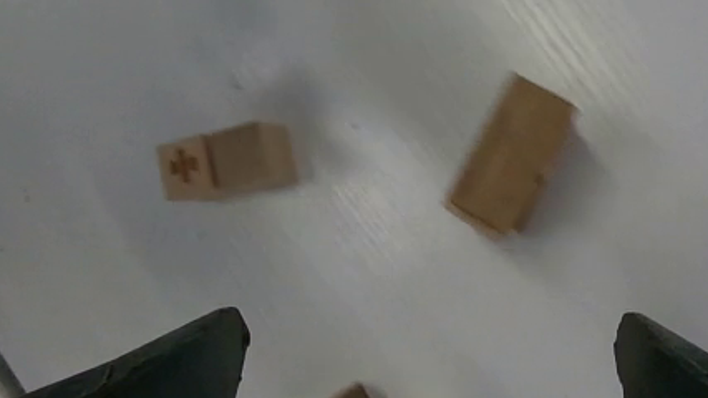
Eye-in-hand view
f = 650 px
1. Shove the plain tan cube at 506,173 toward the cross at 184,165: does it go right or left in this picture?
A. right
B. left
B
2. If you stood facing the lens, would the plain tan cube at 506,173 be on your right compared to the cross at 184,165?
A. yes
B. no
B
